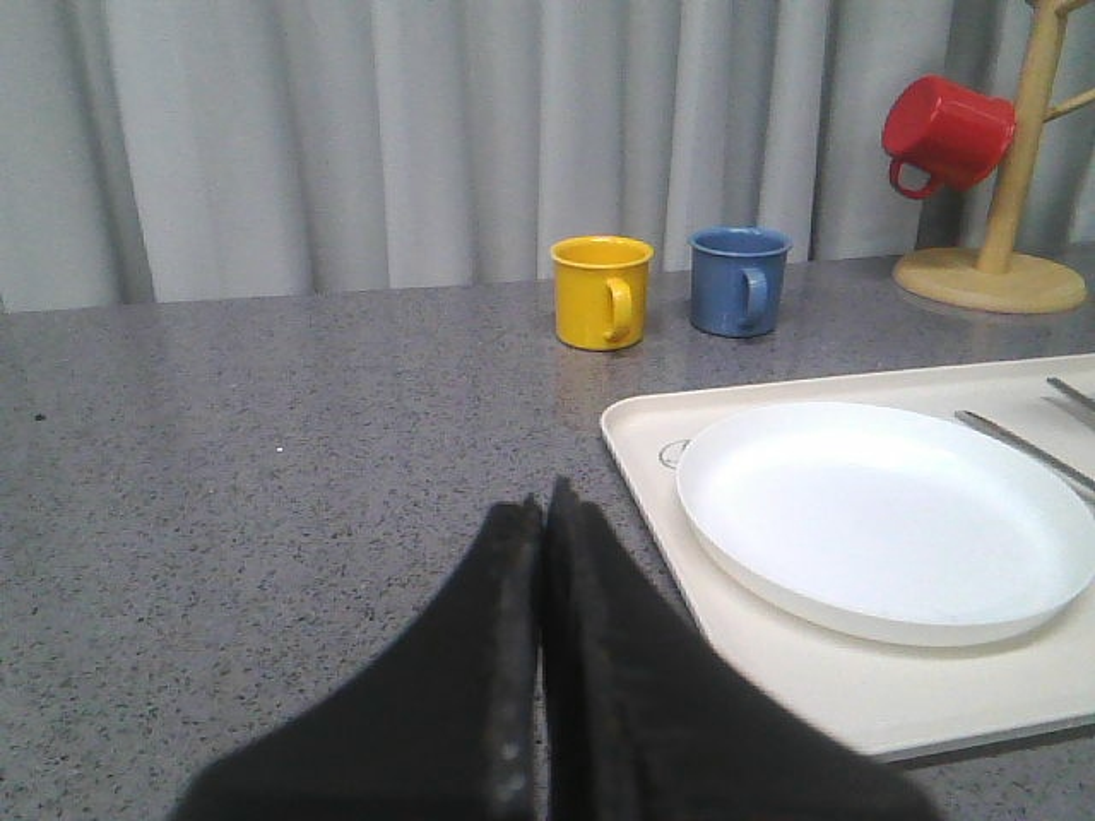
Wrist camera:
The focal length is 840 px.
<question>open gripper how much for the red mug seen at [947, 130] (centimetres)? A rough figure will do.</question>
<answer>10 centimetres</answer>
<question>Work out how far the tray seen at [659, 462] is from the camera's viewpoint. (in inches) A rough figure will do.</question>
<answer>19 inches</answer>
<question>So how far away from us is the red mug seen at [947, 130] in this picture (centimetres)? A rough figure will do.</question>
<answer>66 centimetres</answer>
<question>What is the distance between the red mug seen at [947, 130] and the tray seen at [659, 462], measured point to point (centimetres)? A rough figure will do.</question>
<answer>39 centimetres</answer>
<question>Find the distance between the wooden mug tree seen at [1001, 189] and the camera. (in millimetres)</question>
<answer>713 millimetres</answer>
